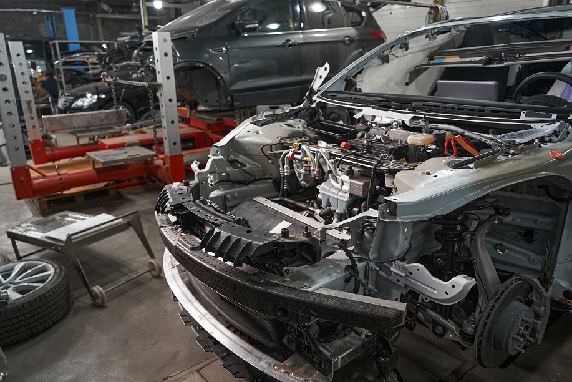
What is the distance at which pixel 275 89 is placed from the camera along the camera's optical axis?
5.30m

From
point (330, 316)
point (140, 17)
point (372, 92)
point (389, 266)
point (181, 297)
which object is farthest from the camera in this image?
point (140, 17)

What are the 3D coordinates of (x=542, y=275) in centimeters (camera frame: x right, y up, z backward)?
(129, -42, -203)

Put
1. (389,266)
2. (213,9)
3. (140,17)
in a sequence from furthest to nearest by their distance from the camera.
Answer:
1. (140,17)
2. (213,9)
3. (389,266)

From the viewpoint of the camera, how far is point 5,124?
4.12 m

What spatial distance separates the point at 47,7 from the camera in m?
14.4

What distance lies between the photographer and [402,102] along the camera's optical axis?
2.49 m

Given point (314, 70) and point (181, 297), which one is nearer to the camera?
point (181, 297)

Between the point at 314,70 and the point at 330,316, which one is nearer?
the point at 330,316

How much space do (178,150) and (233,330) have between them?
294cm

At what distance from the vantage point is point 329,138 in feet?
8.83

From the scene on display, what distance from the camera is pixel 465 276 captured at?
143cm

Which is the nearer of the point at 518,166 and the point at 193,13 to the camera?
the point at 518,166

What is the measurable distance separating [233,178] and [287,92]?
116 inches

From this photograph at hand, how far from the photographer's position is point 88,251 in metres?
3.67

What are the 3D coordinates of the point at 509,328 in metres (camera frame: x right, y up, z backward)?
(0.96, -0.59, -1.74)

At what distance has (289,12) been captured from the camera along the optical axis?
518cm

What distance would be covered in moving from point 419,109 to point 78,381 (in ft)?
7.87

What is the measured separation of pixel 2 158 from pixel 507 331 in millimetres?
7918

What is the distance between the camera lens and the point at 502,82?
2.87 m

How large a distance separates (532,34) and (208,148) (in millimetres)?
3818

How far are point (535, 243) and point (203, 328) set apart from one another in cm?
169

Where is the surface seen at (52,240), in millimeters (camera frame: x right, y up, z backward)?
(-1671, -355, -2889)
